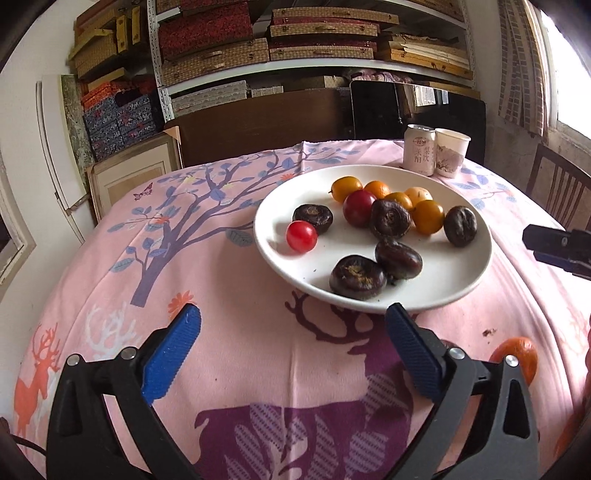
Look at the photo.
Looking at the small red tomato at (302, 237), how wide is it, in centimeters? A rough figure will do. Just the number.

3

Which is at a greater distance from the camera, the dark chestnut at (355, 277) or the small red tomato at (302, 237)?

small red tomato

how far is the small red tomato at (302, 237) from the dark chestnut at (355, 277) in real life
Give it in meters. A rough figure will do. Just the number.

0.07

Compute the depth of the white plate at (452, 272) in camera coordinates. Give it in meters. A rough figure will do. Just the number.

0.17

